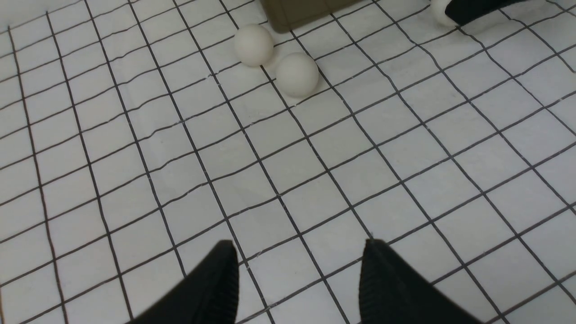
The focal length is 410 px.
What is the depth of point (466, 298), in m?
0.29
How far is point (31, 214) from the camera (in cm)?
36.7
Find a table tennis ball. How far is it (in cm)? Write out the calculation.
Position in the image: (253, 38)
Endpoints: (252, 24), (255, 66)
Span in pixels = √((255 − 252)² + (66 − 24)²) = 42 px
Real span ≈ 4.0 cm
Distance from the camera = focal length × real span / span in pixels = 410 × 4.0 / 42 = 39.0 cm
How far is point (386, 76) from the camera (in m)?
0.40
